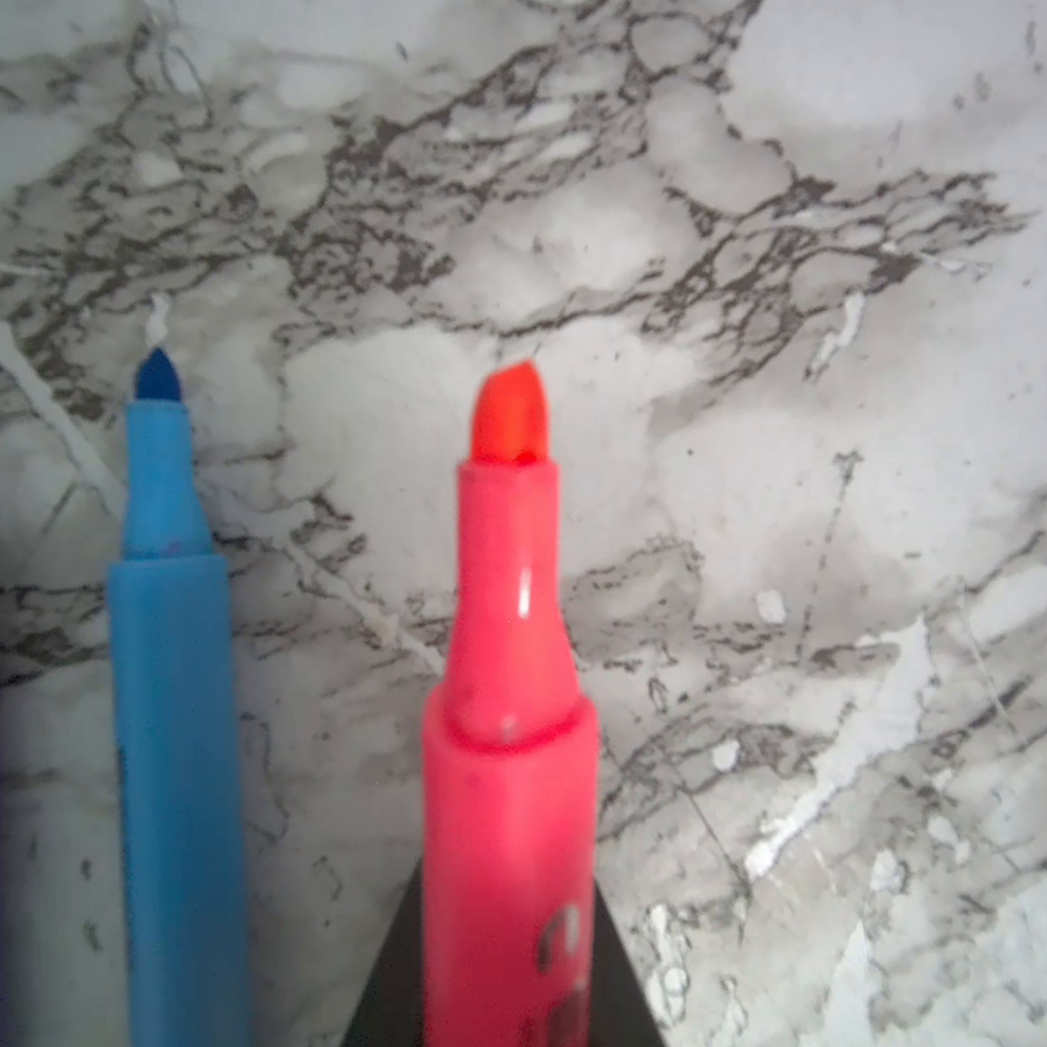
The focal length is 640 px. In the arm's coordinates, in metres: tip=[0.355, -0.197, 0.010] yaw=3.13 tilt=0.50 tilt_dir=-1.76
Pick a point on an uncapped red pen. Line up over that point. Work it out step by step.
Uncapped red pen: pixel (507, 728)
Spot straight below the gripper: (491, 867)
Offset right in the image ≈ -0.003 m
Offset up in the image ≈ 0.034 m
Image right, in the arm's axes = (cos(yaw), sin(yaw)) = (cos(3.13), sin(3.13)) = (-1.000, 0.012)
Image up, in the arm's axes = (-sin(yaw), cos(yaw)) = (-0.012, -1.000)
Move = offset right × image right + offset up × image up = -0.003 × (-1.000, 0.012) + 0.034 × (-0.012, -1.000) = (0.003, -0.034) m
Goal = tip + move = (0.355, -0.197) + (0.003, -0.034) = (0.358, -0.231) m
Distance to move = √(0.003² + (-0.034)²) = 0.034 m
Lined up to begin with (within 0.02 m)? 0.034 ≥ 0.02, so no
